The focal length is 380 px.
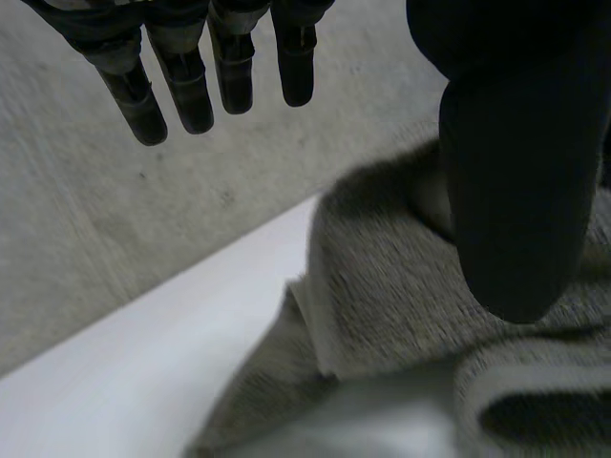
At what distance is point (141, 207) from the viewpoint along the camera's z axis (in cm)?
54.2

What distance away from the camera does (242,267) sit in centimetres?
53.3

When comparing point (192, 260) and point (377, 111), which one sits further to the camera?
point (377, 111)

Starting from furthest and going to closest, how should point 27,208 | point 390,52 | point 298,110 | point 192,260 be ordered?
1. point 390,52
2. point 298,110
3. point 192,260
4. point 27,208

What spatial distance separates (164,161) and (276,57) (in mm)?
301

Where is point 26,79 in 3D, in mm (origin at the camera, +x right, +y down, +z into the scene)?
(-342, -186, 453)

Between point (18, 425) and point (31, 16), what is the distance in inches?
18.31

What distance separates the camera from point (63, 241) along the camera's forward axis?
477 mm

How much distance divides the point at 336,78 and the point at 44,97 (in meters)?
0.54

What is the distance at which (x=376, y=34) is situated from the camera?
2.930 feet

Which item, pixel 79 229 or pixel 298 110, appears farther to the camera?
pixel 298 110

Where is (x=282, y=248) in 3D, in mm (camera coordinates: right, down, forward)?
(-36, 24, 561)

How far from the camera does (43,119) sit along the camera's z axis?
0.47 metres

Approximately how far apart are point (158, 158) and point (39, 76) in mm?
168

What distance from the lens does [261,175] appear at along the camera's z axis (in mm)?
675

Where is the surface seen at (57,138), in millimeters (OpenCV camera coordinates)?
(-318, -119, 474)

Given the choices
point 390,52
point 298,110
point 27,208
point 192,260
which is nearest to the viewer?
point 27,208

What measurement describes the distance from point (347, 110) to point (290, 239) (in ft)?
1.27

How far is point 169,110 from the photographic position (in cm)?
56.6

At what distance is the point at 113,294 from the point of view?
1.689ft

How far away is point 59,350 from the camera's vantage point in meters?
0.46

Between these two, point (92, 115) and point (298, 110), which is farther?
point (298, 110)

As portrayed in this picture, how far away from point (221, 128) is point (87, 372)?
0.41 meters
